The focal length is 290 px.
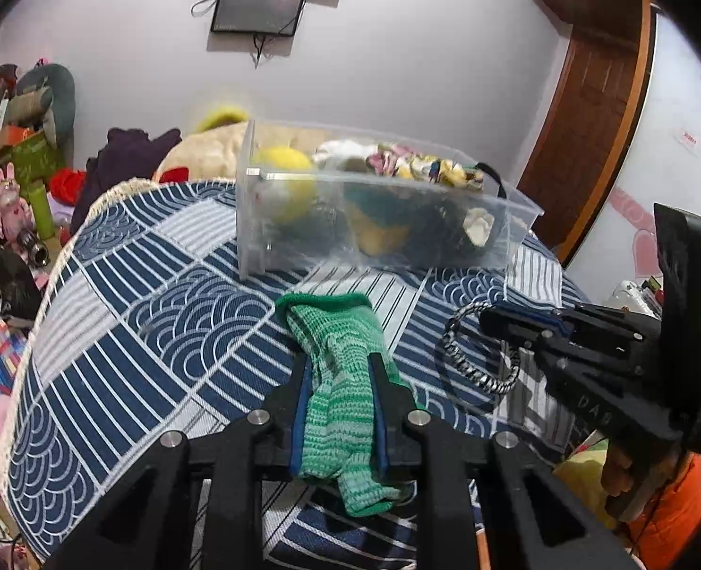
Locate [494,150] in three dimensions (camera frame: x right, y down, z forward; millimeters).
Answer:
(1076, -996, 1800)

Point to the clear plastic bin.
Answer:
(504, 234)

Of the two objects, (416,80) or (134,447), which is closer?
(134,447)

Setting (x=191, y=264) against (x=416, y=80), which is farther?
(x=416, y=80)

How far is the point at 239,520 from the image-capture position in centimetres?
4.0

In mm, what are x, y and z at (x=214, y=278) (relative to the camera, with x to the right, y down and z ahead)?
(-91, -5, 179)

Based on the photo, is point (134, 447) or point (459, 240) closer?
point (134, 447)

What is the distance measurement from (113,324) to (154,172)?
554 millimetres

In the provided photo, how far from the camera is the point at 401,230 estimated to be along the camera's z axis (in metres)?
0.196

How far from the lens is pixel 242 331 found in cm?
15.5

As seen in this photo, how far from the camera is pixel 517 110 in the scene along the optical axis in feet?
5.216

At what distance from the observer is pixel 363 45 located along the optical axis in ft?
3.647

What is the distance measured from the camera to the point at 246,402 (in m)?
0.124

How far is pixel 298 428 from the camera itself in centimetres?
7.6

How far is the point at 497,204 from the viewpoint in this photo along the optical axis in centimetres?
19.8

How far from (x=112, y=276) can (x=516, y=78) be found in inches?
91.35

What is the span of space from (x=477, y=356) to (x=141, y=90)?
5.369 ft

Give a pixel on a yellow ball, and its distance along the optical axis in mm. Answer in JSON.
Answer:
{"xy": [288, 183], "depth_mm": 148}

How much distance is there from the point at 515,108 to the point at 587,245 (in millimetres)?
1229

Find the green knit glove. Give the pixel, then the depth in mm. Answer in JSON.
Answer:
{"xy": [339, 386], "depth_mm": 94}
